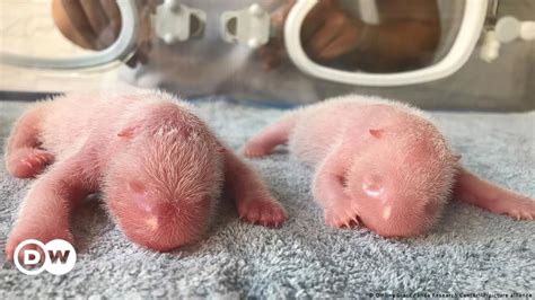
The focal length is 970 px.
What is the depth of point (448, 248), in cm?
55.0
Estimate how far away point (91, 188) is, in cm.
56.2
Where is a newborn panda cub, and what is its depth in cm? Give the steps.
Pixel: (128, 168)
Edges: (6, 152), (279, 204)
Span in pixels = sqrt((279 - 6)^2 + (204 - 152)^2) = 278 px
Physical span ≈ 15.4 cm
Depth = focal length * physical span / span in pixels = 970 * 15.4 / 278 = 53.7 cm
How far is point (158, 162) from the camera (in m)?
0.512
